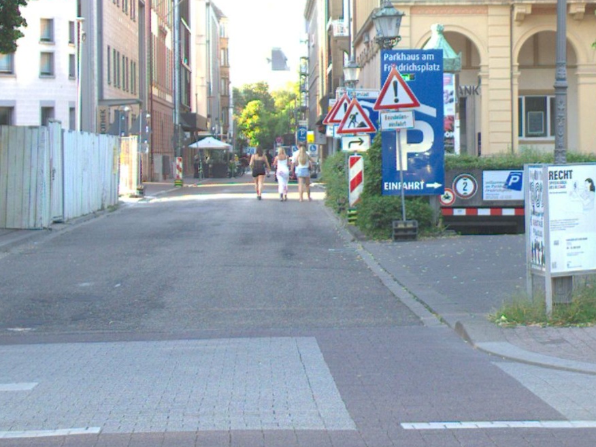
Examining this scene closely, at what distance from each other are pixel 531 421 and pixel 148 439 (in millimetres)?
1989

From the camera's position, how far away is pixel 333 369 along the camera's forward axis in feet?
49.1

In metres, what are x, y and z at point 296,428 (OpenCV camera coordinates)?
(0.00, 1.01, 11.54)

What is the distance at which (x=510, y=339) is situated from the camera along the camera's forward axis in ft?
56.8

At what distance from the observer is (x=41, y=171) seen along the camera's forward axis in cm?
4563

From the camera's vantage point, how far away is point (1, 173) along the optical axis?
150 ft

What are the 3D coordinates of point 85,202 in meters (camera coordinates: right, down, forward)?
(-4.72, -0.47, 51.74)

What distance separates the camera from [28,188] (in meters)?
45.6

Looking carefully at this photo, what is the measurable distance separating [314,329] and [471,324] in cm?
136

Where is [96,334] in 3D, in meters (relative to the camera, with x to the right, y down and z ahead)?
(-1.60, 0.87, 18.57)

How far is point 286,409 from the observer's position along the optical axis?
12502mm

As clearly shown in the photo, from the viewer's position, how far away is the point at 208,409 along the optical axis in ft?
41.4

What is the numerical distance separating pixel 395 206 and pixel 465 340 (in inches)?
926

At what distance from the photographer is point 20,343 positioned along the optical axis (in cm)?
1790

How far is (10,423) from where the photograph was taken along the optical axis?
39.3 ft
